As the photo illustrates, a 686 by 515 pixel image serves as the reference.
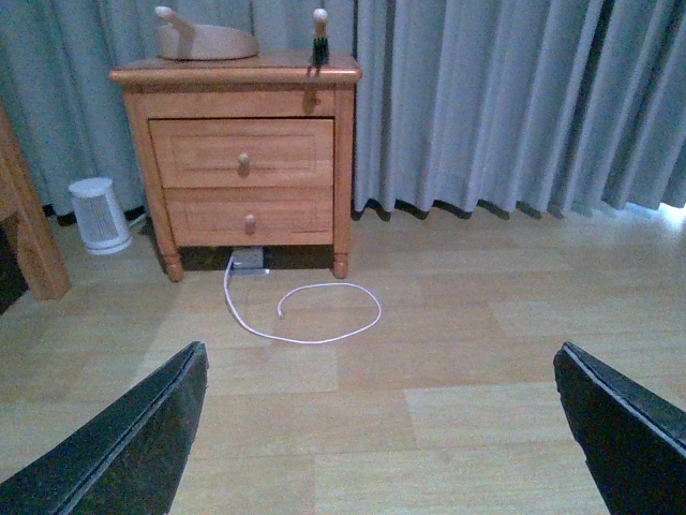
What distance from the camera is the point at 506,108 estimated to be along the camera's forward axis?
1.188 metres

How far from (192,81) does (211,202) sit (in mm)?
259

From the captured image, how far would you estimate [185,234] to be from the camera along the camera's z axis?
998 mm

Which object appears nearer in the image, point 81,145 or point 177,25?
point 177,25

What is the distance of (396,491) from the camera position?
0.620m

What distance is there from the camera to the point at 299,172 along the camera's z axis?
3.081 ft

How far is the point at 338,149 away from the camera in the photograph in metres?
0.916

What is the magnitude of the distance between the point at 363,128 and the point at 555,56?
20.93 inches

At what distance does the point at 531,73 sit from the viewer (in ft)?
3.704

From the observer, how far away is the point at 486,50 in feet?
3.508

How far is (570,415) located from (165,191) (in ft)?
3.215

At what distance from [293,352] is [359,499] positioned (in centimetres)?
33.7

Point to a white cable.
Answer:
(311,342)

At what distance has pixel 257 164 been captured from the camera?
92.4cm

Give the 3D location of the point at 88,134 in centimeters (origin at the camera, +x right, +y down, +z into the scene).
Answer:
(-68.0, -34.3, 113.0)

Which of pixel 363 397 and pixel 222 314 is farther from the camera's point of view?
pixel 222 314

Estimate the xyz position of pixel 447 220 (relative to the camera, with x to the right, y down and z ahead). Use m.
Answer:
(0.339, -0.137, 1.384)
